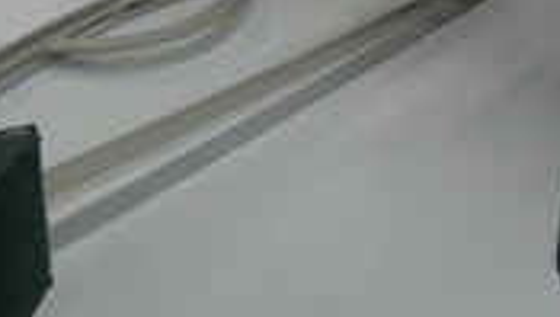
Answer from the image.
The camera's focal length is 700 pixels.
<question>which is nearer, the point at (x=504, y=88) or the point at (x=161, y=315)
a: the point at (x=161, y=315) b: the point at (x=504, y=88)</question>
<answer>a</answer>
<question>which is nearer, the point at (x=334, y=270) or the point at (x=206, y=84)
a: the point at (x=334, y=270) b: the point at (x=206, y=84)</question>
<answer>a</answer>
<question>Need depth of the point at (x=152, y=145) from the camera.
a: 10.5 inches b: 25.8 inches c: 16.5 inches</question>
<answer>a</answer>
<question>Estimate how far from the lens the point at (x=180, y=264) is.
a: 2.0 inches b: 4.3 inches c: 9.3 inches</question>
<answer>c</answer>
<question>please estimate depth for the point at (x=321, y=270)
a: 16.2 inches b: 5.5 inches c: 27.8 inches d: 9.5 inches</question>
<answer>d</answer>
